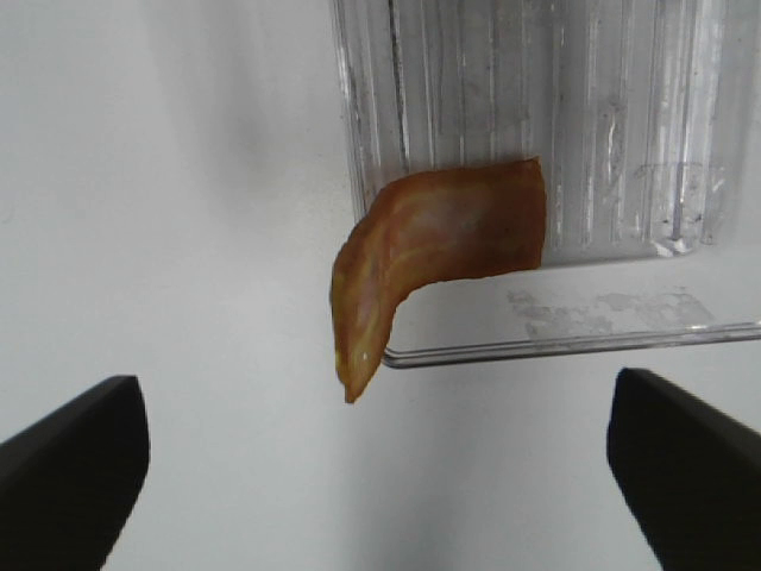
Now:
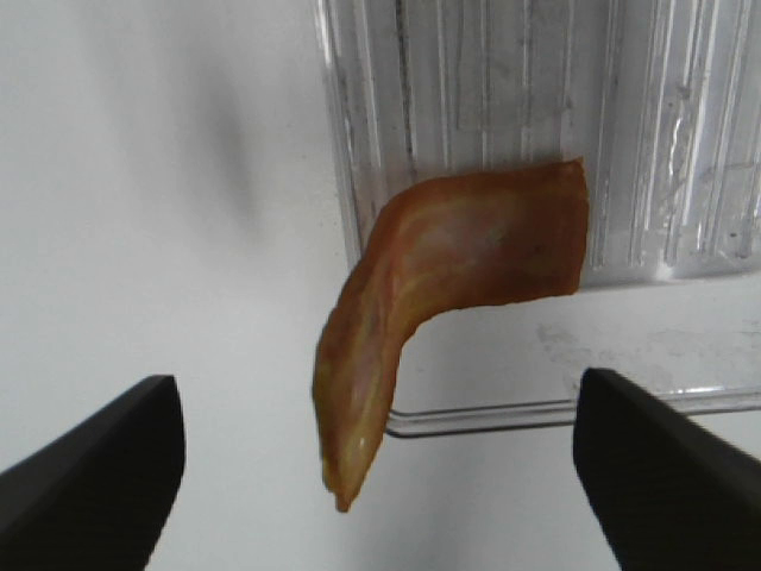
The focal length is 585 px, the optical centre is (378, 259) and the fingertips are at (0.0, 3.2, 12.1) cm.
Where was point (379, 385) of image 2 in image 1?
[378, 320]
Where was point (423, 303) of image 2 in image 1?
[415, 274]
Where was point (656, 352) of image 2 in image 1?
[602, 308]
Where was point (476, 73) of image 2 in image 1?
[454, 90]
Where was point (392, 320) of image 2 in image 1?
[389, 278]
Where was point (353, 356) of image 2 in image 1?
[360, 282]
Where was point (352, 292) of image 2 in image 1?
[359, 233]
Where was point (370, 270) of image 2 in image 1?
[372, 225]
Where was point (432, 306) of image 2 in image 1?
[422, 276]
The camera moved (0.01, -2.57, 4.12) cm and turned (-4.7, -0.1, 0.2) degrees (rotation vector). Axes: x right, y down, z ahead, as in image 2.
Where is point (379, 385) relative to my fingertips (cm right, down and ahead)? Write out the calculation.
Match in image 1: (378, 320)
Lens distortion: small
Corrected for the turn = (378, 320) rotated by (4.7, 0.1, -0.2) degrees = (379, 272)
Disparity in y = 272 − 385 = -113 px
Pixels from centre = 272 − 259 = 13 px
Depth = (focal length × move down − pixels from centre × move ahead) ÷ disparity = (585 × (-2.57) − 13 × 4.12) ÷ (-113) = (-1503.45 − 53.56) ÷ (-113) = -1557.01 ÷ (-113) = 13.8 cm
Right of the camera = (x − centre x) × depth ÷ focal length = (379 − 378) × 13.8 ÷ 585 = 0.0 cm
Down from the camera = (y − centre y) × depth ÷ focal length = (385 − 259) × 13.8 ÷ 585 = 3.0 cm
From the fingertips = (right, down, depth) − fingertips = (0.0, 3.0, 13.8) − (0.0, 3.2, 12.1) = (0.0, -0.2, 1.7) cm
Would closing now pinch that exact spot? no
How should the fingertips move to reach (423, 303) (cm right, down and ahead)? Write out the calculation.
Match in image 1: (415, 274)
Lens distortion: small
Corrected for the turn = (415, 274) rotated by (4.7, 0.1, -0.2) degrees = (416, 226)
Disparity in y = 226 − 303 = -77 px
Pixels from centre = 226 − 259 = -33 px
Depth = (focal length × move down − pixels from centre × move ahead) ÷ disparity = (585 × (-2.57) − (-33) × 4.12) ÷ (-77) = (-1503.45 − (-135.96)) ÷ (-77) = -1367.49 ÷ (-77) = 17.8 cm
Right of the camera = (x − centre x) × depth ÷ focal length = (423 − 378) × 17.8 ÷ 585 = 1.4 cm
Down from the camera = (y − centre y) × depth ÷ focal length = (303 − 259) × 17.8 ÷ 585 = 1.3 cm
From the fingertips = (right, down, depth) − fingertips = (1.4, 1.3, 17.8) − (0.0, 3.2, 12.1) = (1.4, -1.9, 5.7) cm
Would closing now pinch that exact spot? no
